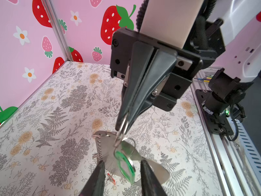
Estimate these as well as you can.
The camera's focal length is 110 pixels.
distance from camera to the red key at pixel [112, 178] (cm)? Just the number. 27.9
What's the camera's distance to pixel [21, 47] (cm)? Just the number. 44.5
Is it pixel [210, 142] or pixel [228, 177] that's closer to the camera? pixel [228, 177]
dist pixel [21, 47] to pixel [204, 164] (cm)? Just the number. 78.5
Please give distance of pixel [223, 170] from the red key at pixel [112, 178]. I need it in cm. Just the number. 30.5
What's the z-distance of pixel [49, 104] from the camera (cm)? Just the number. 44.1
